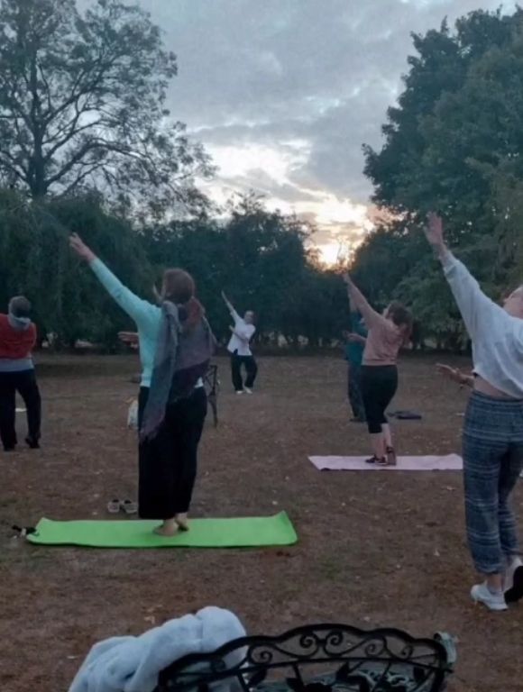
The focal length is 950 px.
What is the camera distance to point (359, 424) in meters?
13.0

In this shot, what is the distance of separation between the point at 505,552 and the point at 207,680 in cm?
303

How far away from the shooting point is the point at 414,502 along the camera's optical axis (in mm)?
7766

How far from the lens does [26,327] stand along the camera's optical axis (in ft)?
32.5

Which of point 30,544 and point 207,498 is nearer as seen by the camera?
point 30,544

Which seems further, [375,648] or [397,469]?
[397,469]

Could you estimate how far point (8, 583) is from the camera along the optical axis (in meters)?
5.45

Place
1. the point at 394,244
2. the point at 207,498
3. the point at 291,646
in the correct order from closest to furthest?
the point at 291,646
the point at 207,498
the point at 394,244

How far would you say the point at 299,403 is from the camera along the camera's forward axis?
1659 cm

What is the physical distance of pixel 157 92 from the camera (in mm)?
32188

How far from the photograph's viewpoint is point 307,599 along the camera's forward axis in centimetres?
523

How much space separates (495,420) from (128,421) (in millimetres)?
8208

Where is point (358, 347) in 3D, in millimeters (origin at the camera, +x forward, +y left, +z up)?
(12406, -1260, -18)

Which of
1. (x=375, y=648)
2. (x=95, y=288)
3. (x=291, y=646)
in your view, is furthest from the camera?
(x=95, y=288)

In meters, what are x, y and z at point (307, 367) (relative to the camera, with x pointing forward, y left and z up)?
(27.70, -1.35, -0.62)

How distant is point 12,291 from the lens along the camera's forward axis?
21812mm

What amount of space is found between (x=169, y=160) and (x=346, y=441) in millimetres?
22773

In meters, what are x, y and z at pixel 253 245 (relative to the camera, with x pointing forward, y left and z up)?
(36.44, 0.29, 3.84)

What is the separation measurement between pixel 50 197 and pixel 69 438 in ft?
49.7

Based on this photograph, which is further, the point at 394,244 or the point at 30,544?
the point at 394,244

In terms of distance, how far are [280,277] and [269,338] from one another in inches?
94.3

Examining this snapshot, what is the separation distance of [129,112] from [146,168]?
1943mm

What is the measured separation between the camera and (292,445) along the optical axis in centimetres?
1102
